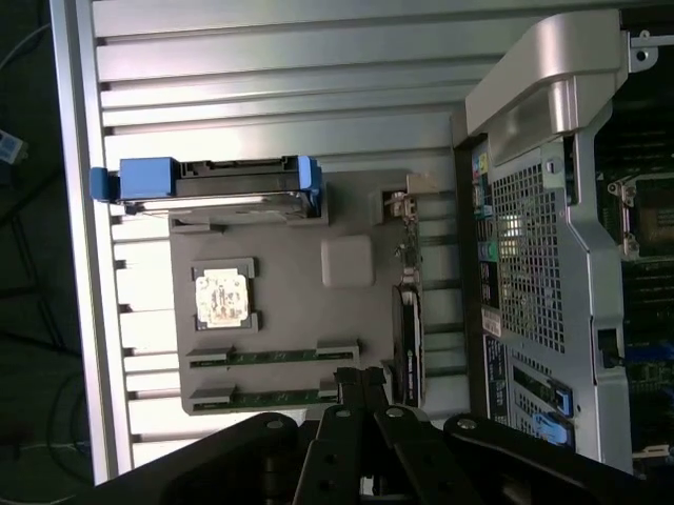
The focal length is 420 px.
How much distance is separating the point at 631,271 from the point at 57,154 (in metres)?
1.33

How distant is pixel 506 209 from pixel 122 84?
34.3 cm

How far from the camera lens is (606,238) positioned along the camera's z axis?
210 millimetres

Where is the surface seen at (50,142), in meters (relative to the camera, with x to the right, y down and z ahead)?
(-0.796, -0.321, 1.142)

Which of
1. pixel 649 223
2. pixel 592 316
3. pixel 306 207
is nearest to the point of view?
pixel 592 316

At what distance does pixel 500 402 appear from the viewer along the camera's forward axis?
358 mm

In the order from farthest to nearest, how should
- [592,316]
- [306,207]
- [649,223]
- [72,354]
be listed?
[72,354]
[649,223]
[306,207]
[592,316]

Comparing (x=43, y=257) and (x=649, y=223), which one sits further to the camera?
(x=43, y=257)

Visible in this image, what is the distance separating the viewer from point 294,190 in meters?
0.22

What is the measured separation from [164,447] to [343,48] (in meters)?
0.40

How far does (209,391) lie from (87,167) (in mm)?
229

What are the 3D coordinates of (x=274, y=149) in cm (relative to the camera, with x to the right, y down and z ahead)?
(-5.5, -9.6, 36.9)

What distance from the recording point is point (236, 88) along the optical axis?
0.37 meters

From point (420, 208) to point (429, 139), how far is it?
0.205ft

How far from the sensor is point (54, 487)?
119.1cm

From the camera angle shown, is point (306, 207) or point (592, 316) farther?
point (306, 207)

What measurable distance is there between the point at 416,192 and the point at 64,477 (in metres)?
1.43

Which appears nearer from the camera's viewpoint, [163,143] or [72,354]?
[163,143]

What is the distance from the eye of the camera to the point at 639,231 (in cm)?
35.3

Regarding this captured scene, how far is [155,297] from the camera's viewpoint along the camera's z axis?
1.219ft

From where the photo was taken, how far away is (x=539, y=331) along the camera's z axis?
26.0 centimetres

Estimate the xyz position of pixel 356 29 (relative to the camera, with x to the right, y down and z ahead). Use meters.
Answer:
(0.018, -0.203, 0.367)

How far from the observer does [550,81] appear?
0.21 m
